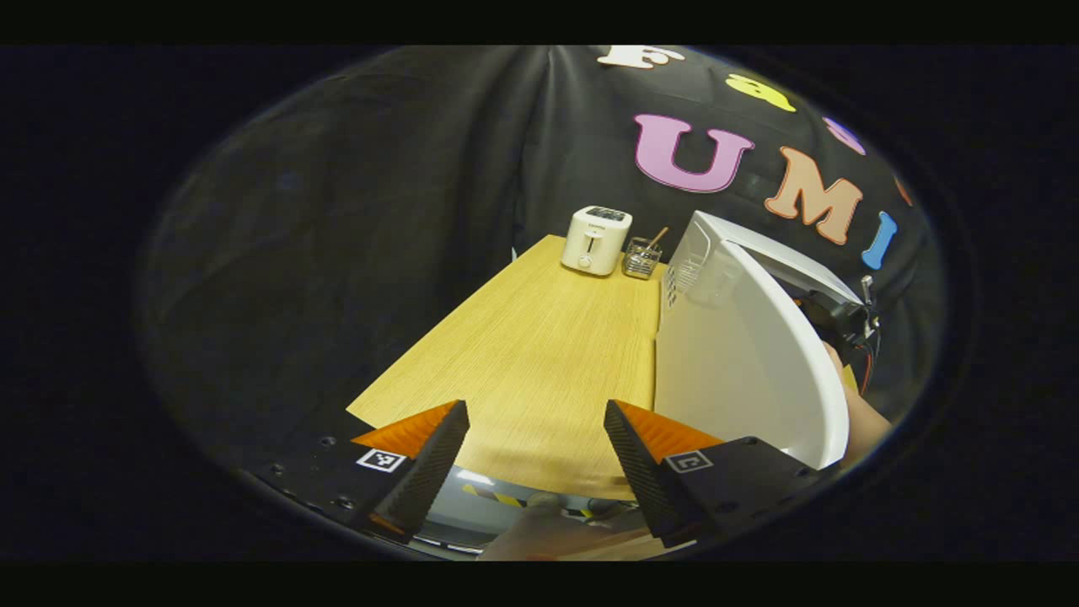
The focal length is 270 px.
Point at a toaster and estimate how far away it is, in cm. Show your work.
Position in the image: (597, 240)
Endpoints: (567, 232), (622, 247)
Size in the image = sqrt((622 - 567)^2 + (247 - 232)^2) = 57 px
Physical size: about 12.4 cm
Depth = focal length * physical size / size in the image = 270 * 12.4 / 57 = 58.7 cm
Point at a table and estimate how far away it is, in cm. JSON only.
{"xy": [540, 354], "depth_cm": 37.5}
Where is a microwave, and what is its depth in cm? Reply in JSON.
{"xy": [716, 260], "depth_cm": 28.3}
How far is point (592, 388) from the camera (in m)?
0.34
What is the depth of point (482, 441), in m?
0.25
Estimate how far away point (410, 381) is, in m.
0.29
